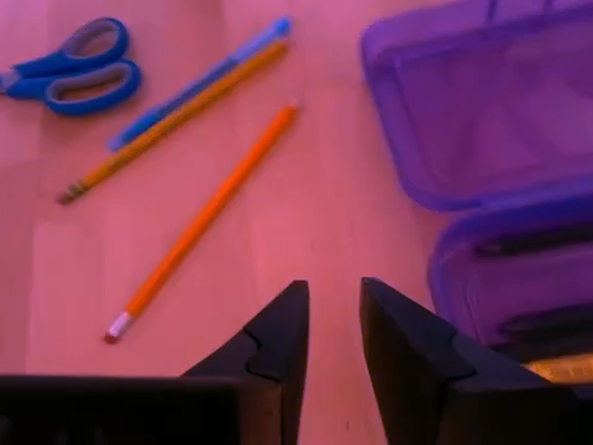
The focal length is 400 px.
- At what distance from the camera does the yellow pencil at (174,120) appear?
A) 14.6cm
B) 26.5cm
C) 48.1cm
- B
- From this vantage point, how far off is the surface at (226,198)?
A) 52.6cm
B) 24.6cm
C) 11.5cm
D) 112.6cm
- B
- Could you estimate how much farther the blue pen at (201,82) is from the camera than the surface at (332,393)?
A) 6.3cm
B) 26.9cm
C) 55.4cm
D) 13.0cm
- A
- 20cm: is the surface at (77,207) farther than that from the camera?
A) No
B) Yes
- B
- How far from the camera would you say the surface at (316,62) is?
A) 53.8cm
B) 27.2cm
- B
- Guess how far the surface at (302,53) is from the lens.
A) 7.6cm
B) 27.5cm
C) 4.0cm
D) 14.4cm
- B
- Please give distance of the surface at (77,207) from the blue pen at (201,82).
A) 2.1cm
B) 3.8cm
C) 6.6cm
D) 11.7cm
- D
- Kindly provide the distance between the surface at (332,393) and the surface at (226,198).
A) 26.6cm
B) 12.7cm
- B
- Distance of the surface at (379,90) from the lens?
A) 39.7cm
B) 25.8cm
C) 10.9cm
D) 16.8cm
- B
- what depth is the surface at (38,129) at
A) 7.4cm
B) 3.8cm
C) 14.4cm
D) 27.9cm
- D
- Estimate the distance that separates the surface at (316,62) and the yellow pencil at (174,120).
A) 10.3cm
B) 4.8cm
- A
